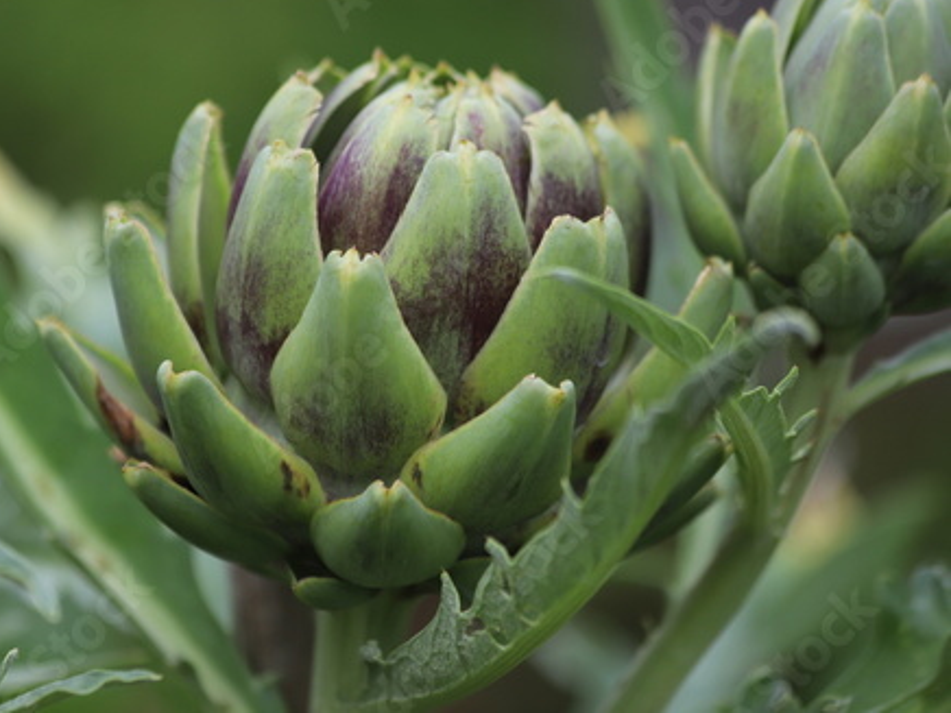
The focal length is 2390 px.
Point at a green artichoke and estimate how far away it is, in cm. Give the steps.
Position in the image: (367, 325)
Edges: (153, 509), (603, 116)
Size in the image = √((603 - 153)² + (509 - 116)²) = 597 px
Actual size ≈ 9.5 cm
Depth = focal length · actual size / size in the image = 2390 · 9.5 / 597 = 38.0 cm
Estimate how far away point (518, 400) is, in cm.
37.0
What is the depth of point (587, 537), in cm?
36.5
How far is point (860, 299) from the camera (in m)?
0.418
